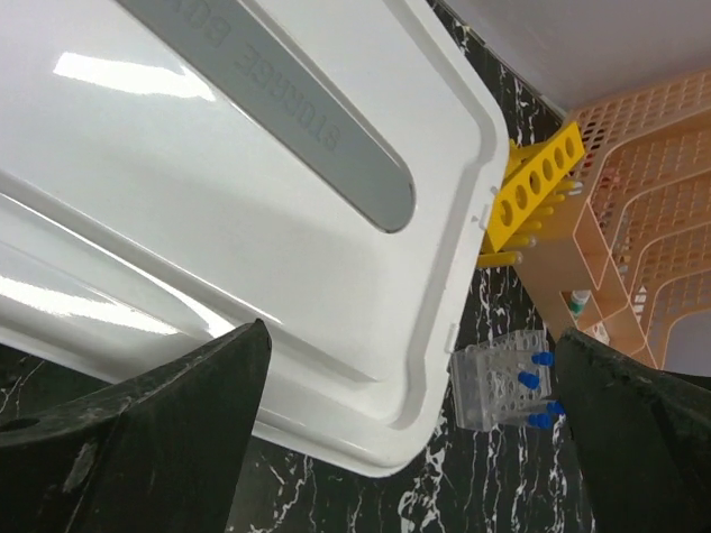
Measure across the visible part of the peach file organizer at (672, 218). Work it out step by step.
Physical size ≈ 34.4 cm
Edges: (634, 93), (701, 311)
Size in pixels = sqrt((701 - 634)^2 + (311 - 93)^2) = 228 px
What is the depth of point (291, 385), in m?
0.16
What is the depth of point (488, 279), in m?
0.54
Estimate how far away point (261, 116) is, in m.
0.16
